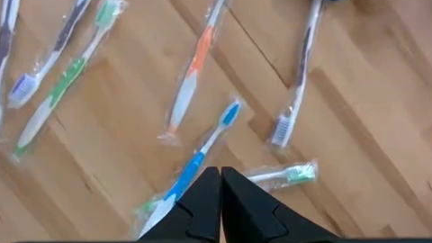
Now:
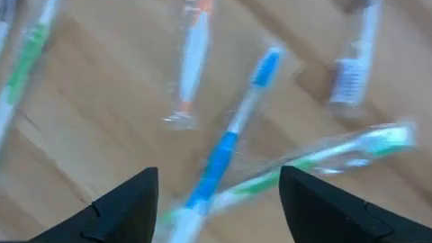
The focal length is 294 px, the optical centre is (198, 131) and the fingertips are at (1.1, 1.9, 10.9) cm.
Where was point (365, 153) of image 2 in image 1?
[288, 180]
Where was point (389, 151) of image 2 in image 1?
[302, 180]
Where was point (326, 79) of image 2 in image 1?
[269, 127]
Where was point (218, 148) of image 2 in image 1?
[190, 162]
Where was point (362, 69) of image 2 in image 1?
[289, 124]
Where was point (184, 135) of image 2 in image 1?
[170, 149]
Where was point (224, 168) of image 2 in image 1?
[193, 176]
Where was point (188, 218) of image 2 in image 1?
[161, 207]
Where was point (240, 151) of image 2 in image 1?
[205, 165]
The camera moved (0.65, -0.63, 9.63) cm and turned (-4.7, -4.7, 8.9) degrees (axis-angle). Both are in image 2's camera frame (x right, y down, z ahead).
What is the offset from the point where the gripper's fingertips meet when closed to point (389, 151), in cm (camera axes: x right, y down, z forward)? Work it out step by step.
In image 1: (302, 180)
Lens distortion: small
With the camera's turn undone = (302, 180) rotated by (4.7, 4.7, -8.9) degrees = (334, 138)
Disparity in x = 334 − 389 = -55 px
Pixels from centre = 334 − 198 = 136 px
Depth = (focal length × move right − pixels from centre × move ahead) / disparity = (294 × 0.65 − 136 × 9.63) / (-55) = (191.1 − 1309.68) / (-55) = -1118.58 / (-55) = 20.3 cm
Right of the camera = (x − centre x) × depth / focal length = (389 − 198) × 20.3 / 294 = 13.2 cm
Down from the camera = (y − centre y) × depth / focal length = (151 − 131) × 20.3 / 294 = 1.4 cm
From the fingertips = (right, down, depth) − fingertips = (13.2, 1.4, 20.3) − (1.1, 1.9, 10.9) = (12.1, -0.5, 9.4) cm
Between the fingers? no
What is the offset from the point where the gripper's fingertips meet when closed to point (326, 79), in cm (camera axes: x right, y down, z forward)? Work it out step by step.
In image 1: (269, 127)
Lens distortion: small
With the camera's turn undone = (269, 127) rotated by (4.7, 4.7, -8.9) degrees = (292, 89)
Disparity in x = 292 − 326 = -34 px
Pixels from centre = 292 − 198 = 94 px
Depth = (focal length × move right − pixels from centre × move ahead) / disparity = (294 × 0.65 − 94 × 9.63) / (-34) = (191.1 − 905.22) / (-34) = -714.12 / (-34) = 21.0 cm
Right of the camera = (x − centre x) × depth / focal length = (326 − 198) × 21.0 / 294 = 9.1 cm
Down from the camera = (y − centre y) × depth / focal length = (79 − 131) × 21.0 / 294 = -3.7 cm
From the fingertips = (right, down, depth) − fingertips = (9.1, -3.7, 21.0) − (1.1, 1.9, 10.9) = (8.0, -5.6, 10.1) cm
Between the fingers? no
